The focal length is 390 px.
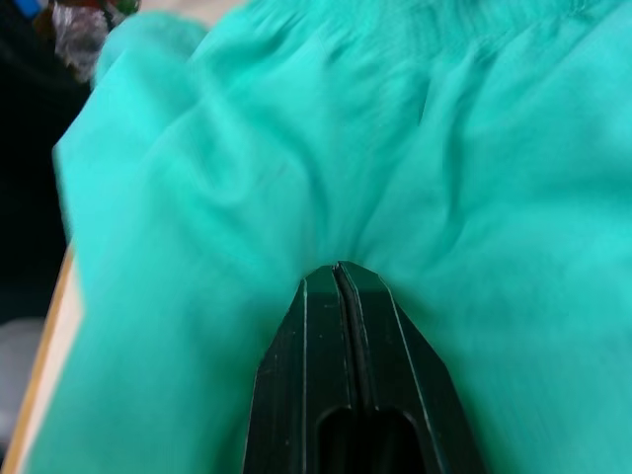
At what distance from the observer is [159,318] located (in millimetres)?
79

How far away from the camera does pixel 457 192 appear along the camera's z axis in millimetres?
94

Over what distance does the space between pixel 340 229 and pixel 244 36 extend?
0.07 meters

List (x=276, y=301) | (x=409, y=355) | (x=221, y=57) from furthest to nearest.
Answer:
(x=221, y=57)
(x=276, y=301)
(x=409, y=355)

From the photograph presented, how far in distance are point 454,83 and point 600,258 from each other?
5.5 cm

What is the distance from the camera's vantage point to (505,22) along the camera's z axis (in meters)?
0.10

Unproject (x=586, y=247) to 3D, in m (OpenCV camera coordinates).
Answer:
(0.055, 0.003, 0.078)

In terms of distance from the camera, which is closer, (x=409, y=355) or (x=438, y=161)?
(x=409, y=355)

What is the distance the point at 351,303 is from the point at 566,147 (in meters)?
0.06

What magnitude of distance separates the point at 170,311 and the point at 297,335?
0.101 ft

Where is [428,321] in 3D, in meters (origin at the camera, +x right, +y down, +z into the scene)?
(0.025, 0.019, 0.084)

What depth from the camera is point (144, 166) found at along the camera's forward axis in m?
0.10

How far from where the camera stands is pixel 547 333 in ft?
0.24

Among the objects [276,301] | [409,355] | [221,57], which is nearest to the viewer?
[409,355]

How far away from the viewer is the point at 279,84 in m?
0.11

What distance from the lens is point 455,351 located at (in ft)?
0.26

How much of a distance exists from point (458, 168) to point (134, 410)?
0.285ft

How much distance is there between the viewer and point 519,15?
0.10 m

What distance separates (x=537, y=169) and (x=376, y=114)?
42 millimetres

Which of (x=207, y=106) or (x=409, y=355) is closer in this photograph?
(x=409, y=355)

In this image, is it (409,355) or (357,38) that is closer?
(409,355)

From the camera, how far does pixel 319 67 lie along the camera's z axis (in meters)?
0.11

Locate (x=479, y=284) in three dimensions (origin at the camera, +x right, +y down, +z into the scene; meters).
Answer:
(0.036, 0.011, 0.083)
